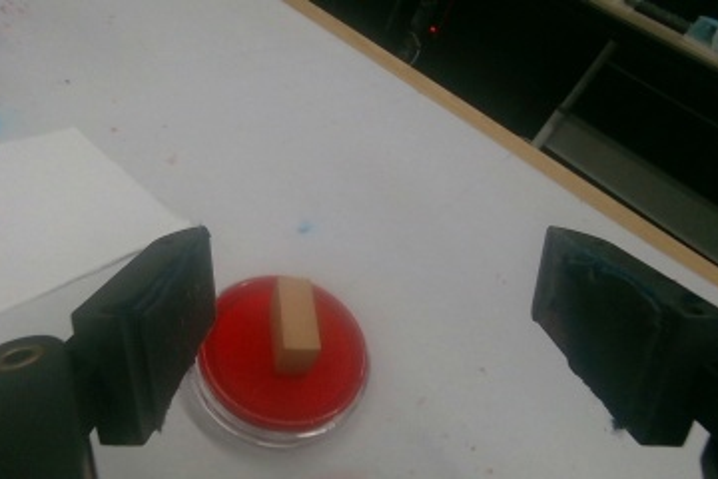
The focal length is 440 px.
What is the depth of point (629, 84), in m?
1.390
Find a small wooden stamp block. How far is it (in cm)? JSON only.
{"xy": [296, 324], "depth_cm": 17.4}
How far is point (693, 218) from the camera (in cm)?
144.7
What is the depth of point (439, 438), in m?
0.201
